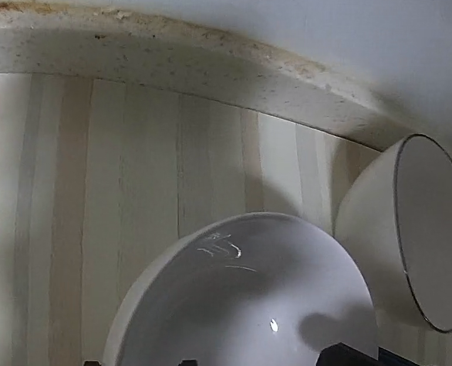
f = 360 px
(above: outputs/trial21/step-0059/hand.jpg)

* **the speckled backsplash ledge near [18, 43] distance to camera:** 16.0 cm
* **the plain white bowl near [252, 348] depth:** 13.8 cm
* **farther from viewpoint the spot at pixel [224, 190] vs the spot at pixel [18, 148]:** the spot at pixel [224, 190]
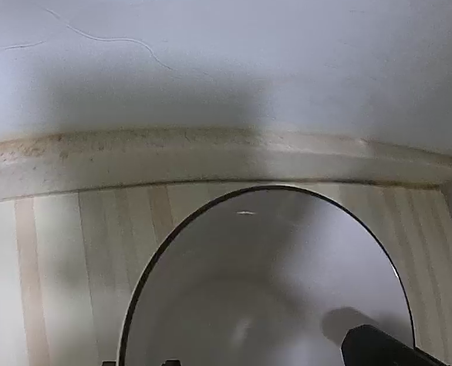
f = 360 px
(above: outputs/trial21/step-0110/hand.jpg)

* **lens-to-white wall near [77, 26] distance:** 14.0 cm
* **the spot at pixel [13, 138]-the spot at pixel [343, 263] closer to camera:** the spot at pixel [343, 263]
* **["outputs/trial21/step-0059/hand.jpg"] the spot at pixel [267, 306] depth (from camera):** 14.1 cm
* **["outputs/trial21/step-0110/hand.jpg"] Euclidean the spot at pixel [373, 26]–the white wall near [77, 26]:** 15.7 cm
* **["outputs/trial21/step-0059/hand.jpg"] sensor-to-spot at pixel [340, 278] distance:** 14.0 cm
